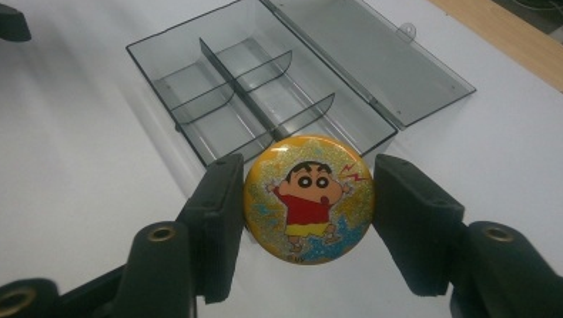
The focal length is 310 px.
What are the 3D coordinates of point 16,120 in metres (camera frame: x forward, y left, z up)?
(0.254, 0.223, 0.032)

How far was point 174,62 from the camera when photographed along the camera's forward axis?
0.910ft

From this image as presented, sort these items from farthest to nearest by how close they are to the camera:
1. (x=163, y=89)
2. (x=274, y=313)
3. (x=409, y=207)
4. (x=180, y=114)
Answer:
(x=163, y=89) → (x=180, y=114) → (x=274, y=313) → (x=409, y=207)

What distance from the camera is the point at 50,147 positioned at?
0.243 metres

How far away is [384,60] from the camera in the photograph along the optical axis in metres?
0.306

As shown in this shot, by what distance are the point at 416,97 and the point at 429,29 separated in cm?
10.1

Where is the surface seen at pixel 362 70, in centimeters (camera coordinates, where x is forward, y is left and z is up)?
(29.7, -7.7, 8.5)

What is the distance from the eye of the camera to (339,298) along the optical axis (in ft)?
0.663

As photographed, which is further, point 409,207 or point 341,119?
point 341,119

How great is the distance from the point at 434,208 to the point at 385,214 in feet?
0.065

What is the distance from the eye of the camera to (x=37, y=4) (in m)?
0.324

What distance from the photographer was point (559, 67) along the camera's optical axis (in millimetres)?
338

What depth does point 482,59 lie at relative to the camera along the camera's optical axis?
1.032 feet

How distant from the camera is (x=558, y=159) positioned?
0.263 metres

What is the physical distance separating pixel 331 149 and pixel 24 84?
12.32 inches

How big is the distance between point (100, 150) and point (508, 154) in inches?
13.24

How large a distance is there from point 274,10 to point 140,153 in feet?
0.542

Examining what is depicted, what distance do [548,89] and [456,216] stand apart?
12.85 inches

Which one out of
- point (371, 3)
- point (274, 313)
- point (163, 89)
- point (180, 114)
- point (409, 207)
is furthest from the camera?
point (371, 3)

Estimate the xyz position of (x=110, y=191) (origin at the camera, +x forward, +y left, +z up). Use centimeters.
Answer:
(22.8, 12.8, -2.5)

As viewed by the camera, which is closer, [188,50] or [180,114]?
[180,114]

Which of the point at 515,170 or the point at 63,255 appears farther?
the point at 515,170

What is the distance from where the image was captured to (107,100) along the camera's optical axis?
0.269 metres
